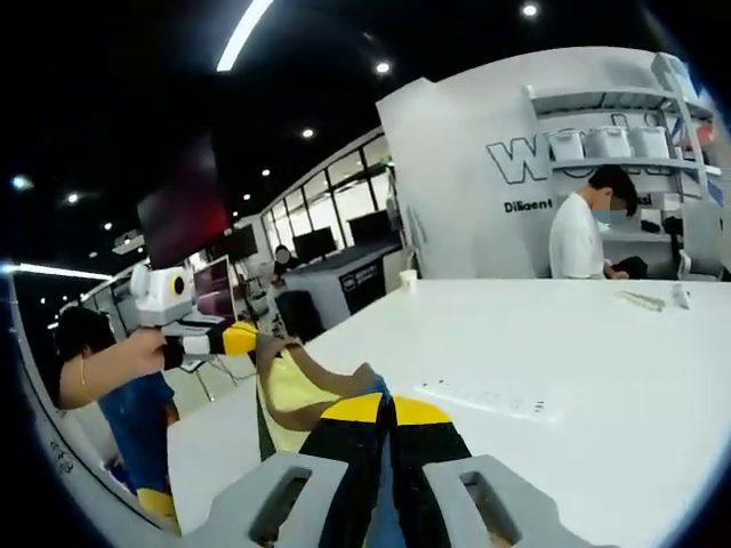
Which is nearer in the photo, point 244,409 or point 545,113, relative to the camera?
point 244,409

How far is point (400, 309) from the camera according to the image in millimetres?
896

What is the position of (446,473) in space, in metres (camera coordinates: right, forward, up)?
(0.019, 0.047, -0.049)

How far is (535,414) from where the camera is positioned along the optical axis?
288mm

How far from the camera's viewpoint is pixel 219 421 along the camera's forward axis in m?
0.438

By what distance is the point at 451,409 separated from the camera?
0.375m

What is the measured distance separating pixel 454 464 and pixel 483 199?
8.628ft

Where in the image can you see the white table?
[594, 377]

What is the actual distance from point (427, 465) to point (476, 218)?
265.9cm

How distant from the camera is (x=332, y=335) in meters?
0.828

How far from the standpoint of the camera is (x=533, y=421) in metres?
0.276

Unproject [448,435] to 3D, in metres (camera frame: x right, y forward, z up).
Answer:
(0.025, 0.069, -0.052)

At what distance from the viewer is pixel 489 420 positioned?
31.9cm

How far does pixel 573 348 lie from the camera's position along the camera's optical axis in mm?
384

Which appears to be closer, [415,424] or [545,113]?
[415,424]

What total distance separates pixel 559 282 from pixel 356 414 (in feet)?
3.060

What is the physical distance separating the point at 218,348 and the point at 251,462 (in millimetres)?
286

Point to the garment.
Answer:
(291, 388)

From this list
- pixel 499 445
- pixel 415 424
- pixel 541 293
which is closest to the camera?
pixel 415 424
